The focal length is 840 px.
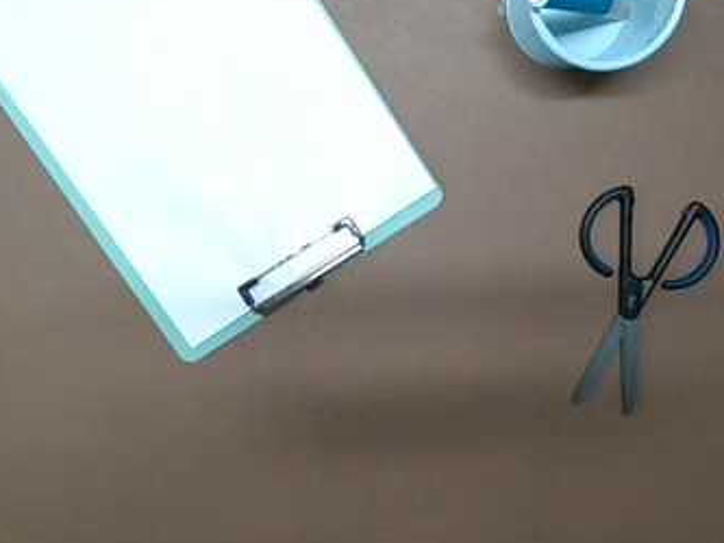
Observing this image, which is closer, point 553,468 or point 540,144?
point 540,144

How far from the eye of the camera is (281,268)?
0.592 m

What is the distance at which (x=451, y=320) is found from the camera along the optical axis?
0.600 m

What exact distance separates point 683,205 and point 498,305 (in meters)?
0.146

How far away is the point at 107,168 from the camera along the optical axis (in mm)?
589

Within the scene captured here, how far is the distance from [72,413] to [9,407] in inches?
1.85

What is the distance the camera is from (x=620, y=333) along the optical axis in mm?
594

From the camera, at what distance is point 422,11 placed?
0.566m

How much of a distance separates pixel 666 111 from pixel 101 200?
0.395m

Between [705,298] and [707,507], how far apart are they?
159 mm

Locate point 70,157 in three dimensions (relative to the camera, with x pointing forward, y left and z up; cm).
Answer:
(58.9, 20.2, 7.9)

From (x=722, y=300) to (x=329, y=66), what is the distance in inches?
12.65

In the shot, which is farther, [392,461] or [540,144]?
[392,461]

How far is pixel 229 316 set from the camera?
0.602 m

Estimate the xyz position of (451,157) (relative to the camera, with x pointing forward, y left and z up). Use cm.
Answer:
(58.1, -6.2, 7.9)

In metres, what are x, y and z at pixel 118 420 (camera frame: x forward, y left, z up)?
(0.621, 0.179, -0.110)

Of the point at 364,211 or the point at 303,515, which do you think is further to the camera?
the point at 303,515

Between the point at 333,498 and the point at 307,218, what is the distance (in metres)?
0.210

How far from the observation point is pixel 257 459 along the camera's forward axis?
0.622 meters

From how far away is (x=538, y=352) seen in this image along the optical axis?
0.601 metres

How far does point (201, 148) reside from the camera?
1.915 ft
